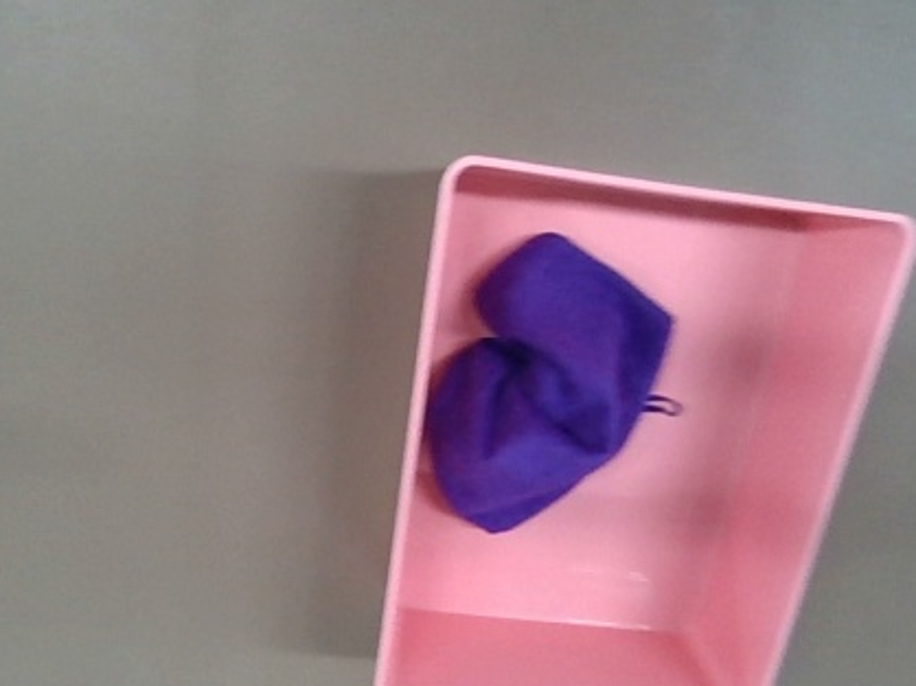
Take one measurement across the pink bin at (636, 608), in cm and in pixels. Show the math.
Real span ≈ 25.4 cm
Edge pixels: (411, 428), (836, 487)
Span in pixels = √((836 - 411)² + (487 - 428)²) = 429 px
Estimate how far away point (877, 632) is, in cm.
62.3
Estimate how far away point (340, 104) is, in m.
0.488
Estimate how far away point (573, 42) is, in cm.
48.0
